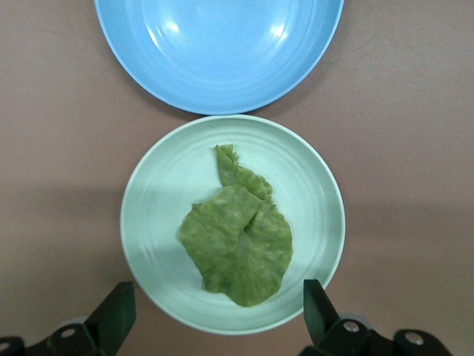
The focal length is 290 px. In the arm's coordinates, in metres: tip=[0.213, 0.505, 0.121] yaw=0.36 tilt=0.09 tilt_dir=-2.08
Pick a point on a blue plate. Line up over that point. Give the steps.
Blue plate: pixel (222, 52)
Going straight down, the gripper lands at: (232, 229)
Offset right in the image ≈ -0.008 m
Offset up in the image ≈ 0.153 m
Image right, in the arm's axes = (cos(yaw), sin(yaw)) = (cos(0.36), sin(0.36)) = (0.936, 0.352)
Image up, in the arm's axes = (-sin(yaw), cos(yaw)) = (-0.352, 0.936)
Move = offset right * image right + offset up * image up = -0.008 * (0.936, 0.352) + 0.153 * (-0.352, 0.936) = (-0.061, 0.140) m
Target = tip + move = (0.213, 0.505) + (-0.061, 0.140) = (0.152, 0.645) m
Distance to move = sqrt((-0.061)^2 + 0.140^2) = 0.153 m
Lined up before moving (within 0.02 m)? 0.153 >= 0.02, so no
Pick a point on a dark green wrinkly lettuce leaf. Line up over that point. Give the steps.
Dark green wrinkly lettuce leaf: pixel (238, 237)
Going straight down, the gripper lands at: (232, 229)
Offset right in the image ≈ 0.005 m
Offset up in the image ≈ -0.009 m
Image right, in the arm's axes = (cos(yaw), sin(yaw)) = (cos(0.36), sin(0.36)) = (0.936, 0.352)
Image up, in the arm's axes = (-sin(yaw), cos(yaw)) = (-0.352, 0.936)
Move = offset right * image right + offset up * image up = 0.005 * (0.936, 0.352) + (-0.009) * (-0.352, 0.936) = (0.008, -0.007) m
Target = tip + move = (0.213, 0.505) + (0.008, -0.007) = (0.221, 0.498) m
Distance to move = sqrt(0.008^2 + (-0.007)^2) = 0.011 m
Lined up before moving (within 0.02 m)? 0.011 < 0.02, so yes
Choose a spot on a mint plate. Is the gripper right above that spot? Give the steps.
Mint plate: pixel (148, 215)
Going straight down, the gripper lands at: (232, 229)
Offset right in the image ≈ -0.079 m
Offset up in the image ≈ 0.009 m
Image right, in the arm's axes = (cos(yaw), sin(yaw)) = (cos(0.36), sin(0.36)) = (0.936, 0.352)
Image up, in the arm's axes = (-sin(yaw), cos(yaw)) = (-0.352, 0.936)
Move = offset right * image right + offset up * image up = -0.079 * (0.936, 0.352) + 0.009 * (-0.352, 0.936) = (-0.077, -0.019) m
Target = tip + move = (0.213, 0.505) + (-0.077, -0.019) = (0.136, 0.486) m
Distance to move = sqrt((-0.077)^2 + (-0.019)^2) = 0.079 m
Lined up (within 0.02 m)? 0.079 >= 0.02, so no
